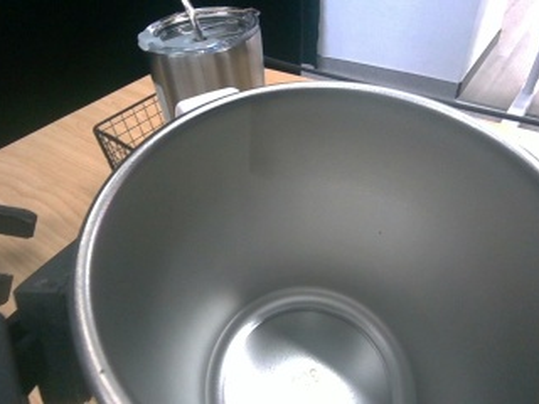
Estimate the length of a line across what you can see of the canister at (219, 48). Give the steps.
True size ≈ 8.1 cm
Edge pixels: (152, 73), (260, 34)
Size in the image = √((260 − 152)² + (73 − 34)²) = 115 px
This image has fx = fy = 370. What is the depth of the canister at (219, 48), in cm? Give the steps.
Distance from the camera = focal length × true size ÷ size in the image = 370 × 8.1 ÷ 115 = 26.1 cm
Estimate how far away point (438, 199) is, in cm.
9.7
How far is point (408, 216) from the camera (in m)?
0.106
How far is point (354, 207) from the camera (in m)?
0.116
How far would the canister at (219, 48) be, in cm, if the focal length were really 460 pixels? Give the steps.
Distance from the camera = focal length × true size ÷ size in the image = 460 × 8.1 ÷ 115 = 32.4 cm
